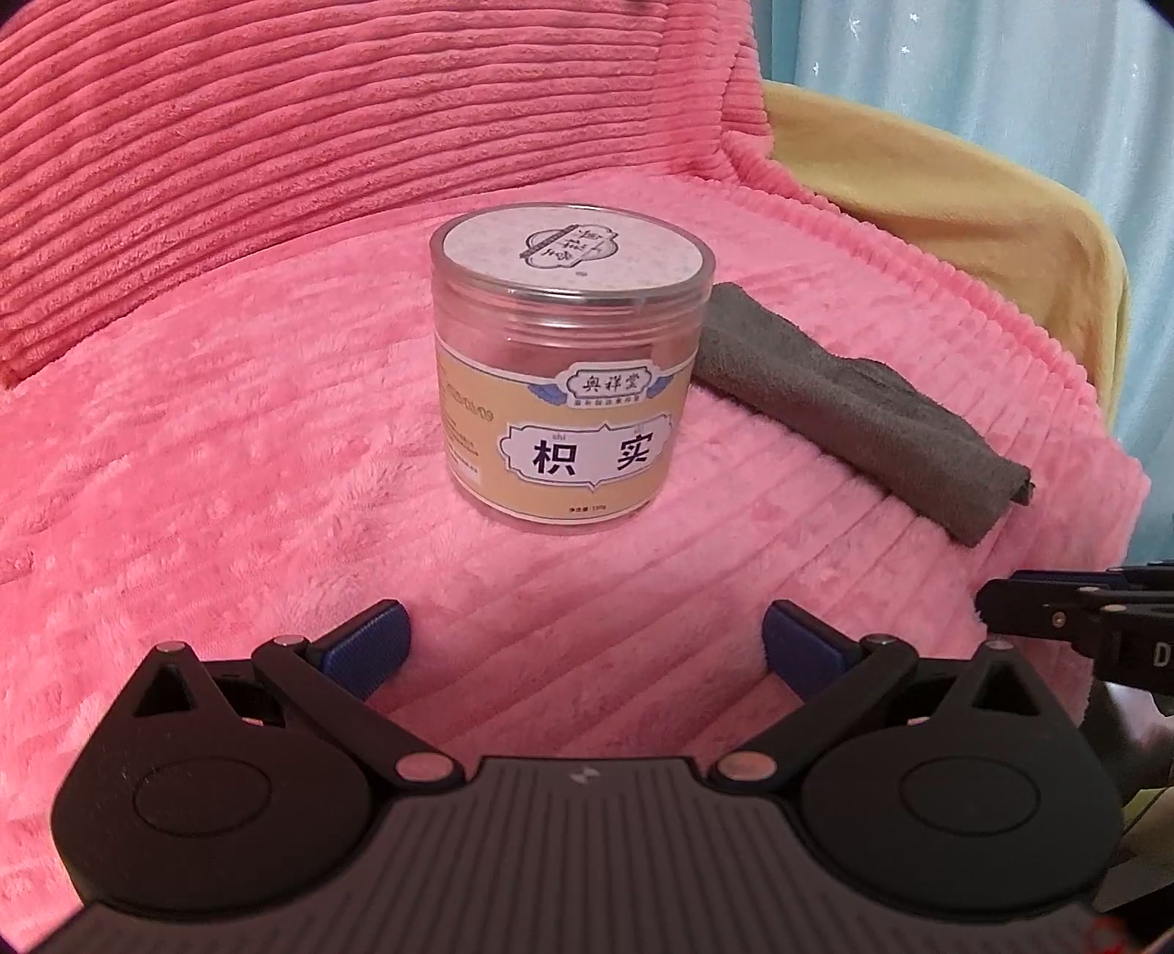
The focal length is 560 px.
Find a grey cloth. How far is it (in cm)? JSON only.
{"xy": [853, 409], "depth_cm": 20.5}
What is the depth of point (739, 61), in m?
0.491
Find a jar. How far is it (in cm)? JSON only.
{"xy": [569, 312], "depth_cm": 13.4}
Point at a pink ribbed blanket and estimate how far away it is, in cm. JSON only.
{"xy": [226, 472], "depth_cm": 18.7}
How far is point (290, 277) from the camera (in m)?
0.304
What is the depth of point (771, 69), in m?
0.580
